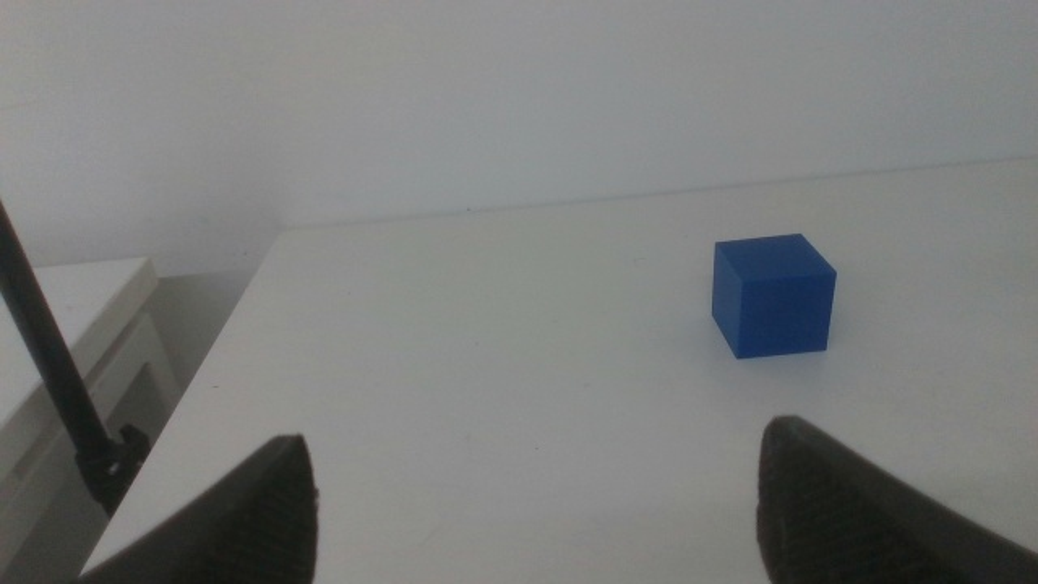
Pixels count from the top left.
1. If the camera turned away from the blue cube seen at (772, 274) by mistake, from which edge of the view would the blue cube seen at (772, 274) leave, left or right?
right
2. Turn this photo 90° to the right: does the thin dark rod seen at (23, 294) end up below or above the blue cube seen at (772, 274)?
above
3. Measuring x from the photo's centre, increasing to the left, is the thin dark rod seen at (23, 294)'s horizontal error positive or negative?
positive
